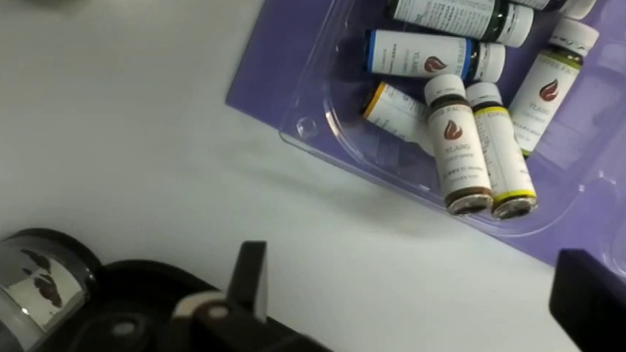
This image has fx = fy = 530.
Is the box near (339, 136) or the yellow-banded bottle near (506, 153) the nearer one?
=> The yellow-banded bottle is in front.
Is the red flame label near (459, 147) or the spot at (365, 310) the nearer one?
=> The red flame label near (459, 147) is in front.
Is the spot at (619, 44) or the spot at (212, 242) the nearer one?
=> The spot at (619, 44) is in front.
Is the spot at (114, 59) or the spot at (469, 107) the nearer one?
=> The spot at (469, 107) is in front.
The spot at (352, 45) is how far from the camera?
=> I'd say 32.5 cm.
